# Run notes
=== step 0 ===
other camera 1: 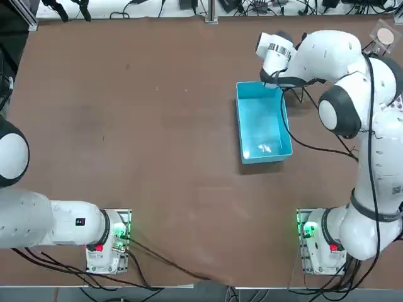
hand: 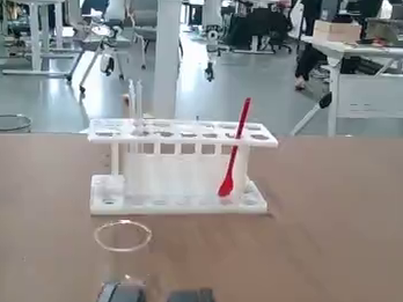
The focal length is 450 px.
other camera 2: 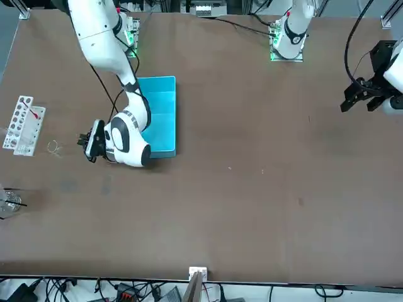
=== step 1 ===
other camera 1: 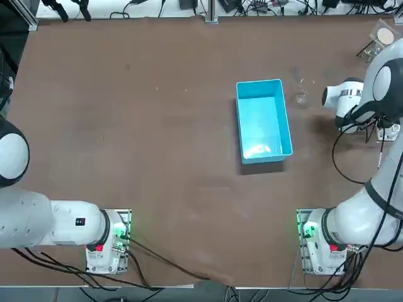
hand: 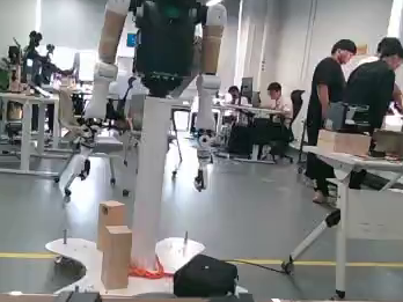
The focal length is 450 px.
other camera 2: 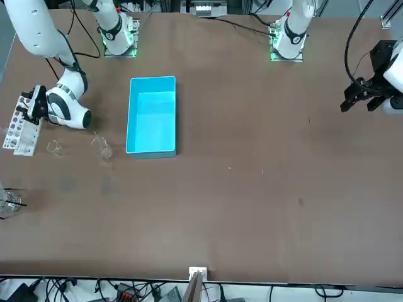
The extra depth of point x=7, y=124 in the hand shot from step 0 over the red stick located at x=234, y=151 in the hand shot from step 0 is 1.74 metres.
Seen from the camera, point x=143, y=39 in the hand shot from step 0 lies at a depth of 5.94 metres.
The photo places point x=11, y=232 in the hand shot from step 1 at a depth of 2.65 metres.
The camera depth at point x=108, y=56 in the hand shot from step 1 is 1.91 metres.
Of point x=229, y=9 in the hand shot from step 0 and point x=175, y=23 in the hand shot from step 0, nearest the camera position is point x=175, y=23 in the hand shot from step 0.
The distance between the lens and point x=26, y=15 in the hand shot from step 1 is 7.04 metres.
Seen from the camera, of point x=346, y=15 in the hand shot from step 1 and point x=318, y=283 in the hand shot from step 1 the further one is point x=346, y=15 in the hand shot from step 1.
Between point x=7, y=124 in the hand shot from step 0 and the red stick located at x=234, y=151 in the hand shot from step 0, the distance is 2.03 metres.
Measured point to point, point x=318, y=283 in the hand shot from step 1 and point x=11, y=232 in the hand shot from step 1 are 1.82 metres apart.
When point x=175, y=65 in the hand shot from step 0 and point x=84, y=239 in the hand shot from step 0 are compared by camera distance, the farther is point x=175, y=65 in the hand shot from step 0.
